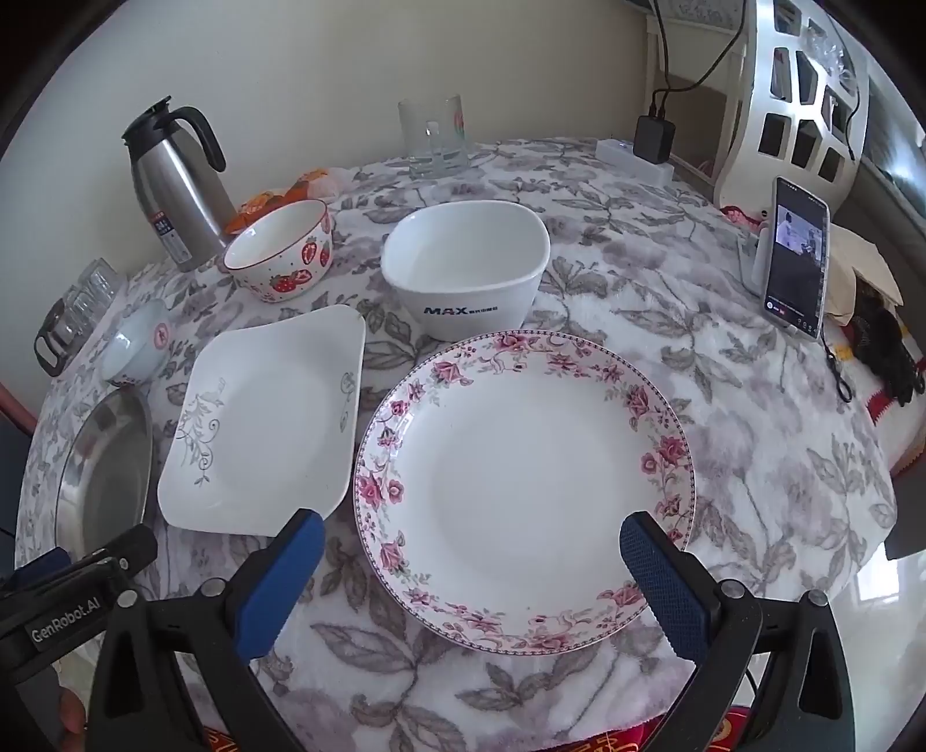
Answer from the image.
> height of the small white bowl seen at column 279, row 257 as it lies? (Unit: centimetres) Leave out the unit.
5.8
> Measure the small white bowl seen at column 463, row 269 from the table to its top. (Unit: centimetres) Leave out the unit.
6.0
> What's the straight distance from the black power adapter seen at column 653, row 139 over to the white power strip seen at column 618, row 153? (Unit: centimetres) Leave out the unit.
6.4
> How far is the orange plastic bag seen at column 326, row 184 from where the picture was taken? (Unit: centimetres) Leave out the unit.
36.7
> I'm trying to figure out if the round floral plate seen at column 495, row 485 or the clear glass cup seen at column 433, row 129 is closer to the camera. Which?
round floral plate
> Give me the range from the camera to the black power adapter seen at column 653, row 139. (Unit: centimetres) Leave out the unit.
31.5
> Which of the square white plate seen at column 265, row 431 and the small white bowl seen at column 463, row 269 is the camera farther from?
small white bowl
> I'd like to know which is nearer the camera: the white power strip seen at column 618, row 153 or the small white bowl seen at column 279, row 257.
small white bowl
